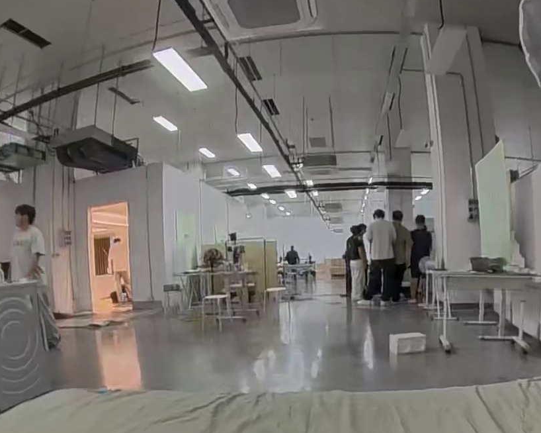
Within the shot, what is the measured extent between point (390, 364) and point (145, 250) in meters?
5.748

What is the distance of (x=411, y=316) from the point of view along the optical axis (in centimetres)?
501.1

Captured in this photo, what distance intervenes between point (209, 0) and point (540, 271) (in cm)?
398.7

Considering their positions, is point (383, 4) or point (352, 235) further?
point (352, 235)

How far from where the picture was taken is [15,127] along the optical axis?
6081mm

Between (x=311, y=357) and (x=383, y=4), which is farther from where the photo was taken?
(x=383, y=4)

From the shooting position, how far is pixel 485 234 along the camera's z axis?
4197 millimetres

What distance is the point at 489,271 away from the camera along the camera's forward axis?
126.71 inches

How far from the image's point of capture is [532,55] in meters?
1.074

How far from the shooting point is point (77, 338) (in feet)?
16.142

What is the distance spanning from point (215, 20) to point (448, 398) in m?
3.828

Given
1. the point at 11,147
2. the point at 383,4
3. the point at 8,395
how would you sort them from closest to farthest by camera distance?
the point at 8,395
the point at 383,4
the point at 11,147

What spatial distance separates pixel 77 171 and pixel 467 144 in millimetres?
7824

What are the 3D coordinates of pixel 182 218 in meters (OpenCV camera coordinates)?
(-1.848, -0.016, 7.896)

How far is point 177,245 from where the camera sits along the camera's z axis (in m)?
7.569

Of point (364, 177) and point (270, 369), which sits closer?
point (270, 369)

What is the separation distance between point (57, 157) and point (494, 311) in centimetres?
798.0

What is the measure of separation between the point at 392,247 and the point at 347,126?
11.065 ft

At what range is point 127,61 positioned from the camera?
20.899ft

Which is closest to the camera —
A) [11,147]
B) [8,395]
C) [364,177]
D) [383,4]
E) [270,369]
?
[8,395]

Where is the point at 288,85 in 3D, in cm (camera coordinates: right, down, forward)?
(33.6, -285.3, 800.8)

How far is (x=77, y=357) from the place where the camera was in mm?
3850

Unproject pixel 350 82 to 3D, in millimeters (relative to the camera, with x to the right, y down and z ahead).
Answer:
(1574, -2887, 7672)
